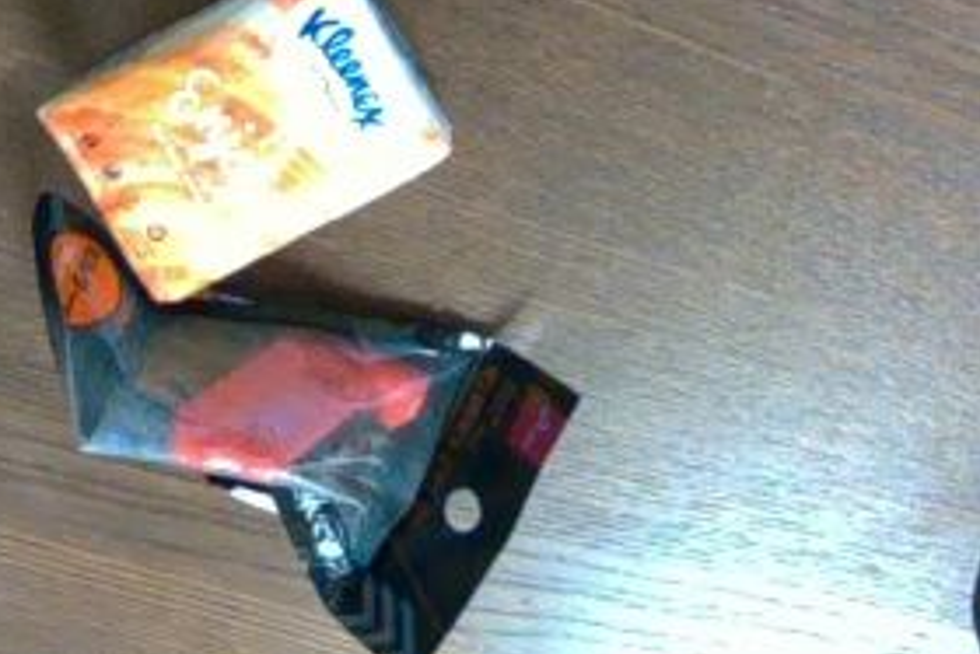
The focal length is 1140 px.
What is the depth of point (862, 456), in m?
0.300
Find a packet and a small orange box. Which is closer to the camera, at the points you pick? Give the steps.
Packet: pixel (383, 421), depth ≈ 27.0 cm
Small orange box: pixel (260, 120), depth ≈ 24.1 cm
Compare the depths: 24.1 < 27.0
Answer: small orange box
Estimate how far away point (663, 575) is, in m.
0.308
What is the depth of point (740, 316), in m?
0.289
